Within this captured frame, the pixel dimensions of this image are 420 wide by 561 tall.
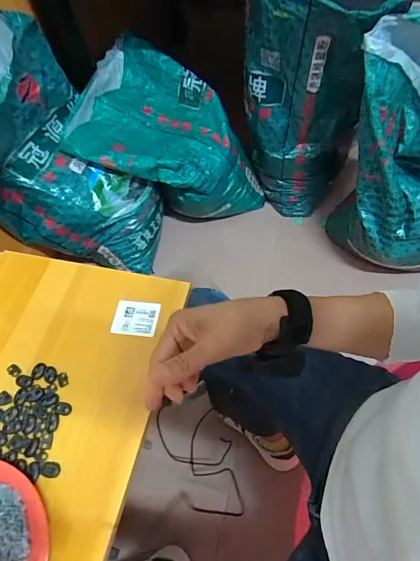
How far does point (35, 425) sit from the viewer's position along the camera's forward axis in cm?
42.5

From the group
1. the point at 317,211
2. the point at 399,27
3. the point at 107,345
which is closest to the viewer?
the point at 107,345

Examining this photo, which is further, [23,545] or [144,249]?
[144,249]

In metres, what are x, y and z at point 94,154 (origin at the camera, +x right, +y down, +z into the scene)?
(-0.287, -0.311, 0.947)

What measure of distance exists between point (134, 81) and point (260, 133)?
40.3 centimetres

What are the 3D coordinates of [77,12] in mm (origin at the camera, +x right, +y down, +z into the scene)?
(-334, -679, 987)

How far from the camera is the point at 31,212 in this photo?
97.6 centimetres

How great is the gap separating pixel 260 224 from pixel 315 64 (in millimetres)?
474

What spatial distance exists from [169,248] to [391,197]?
0.61m

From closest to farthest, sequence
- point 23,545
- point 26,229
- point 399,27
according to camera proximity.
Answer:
point 23,545
point 399,27
point 26,229

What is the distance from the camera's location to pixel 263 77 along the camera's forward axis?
2.933ft

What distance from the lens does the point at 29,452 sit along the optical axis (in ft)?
1.34

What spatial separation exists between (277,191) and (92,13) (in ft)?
2.19

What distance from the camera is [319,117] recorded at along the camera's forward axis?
966 millimetres

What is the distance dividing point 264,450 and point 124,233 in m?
0.67

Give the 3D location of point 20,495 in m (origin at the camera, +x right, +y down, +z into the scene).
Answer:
(-0.198, 0.227, 0.377)

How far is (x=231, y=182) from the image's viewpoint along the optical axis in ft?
3.50

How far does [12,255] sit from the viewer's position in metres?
0.56

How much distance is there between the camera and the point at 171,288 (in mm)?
507

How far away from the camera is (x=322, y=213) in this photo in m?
1.17

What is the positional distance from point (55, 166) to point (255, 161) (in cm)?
57.3

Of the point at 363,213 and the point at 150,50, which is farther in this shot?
the point at 150,50

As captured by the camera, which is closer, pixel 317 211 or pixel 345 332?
pixel 345 332
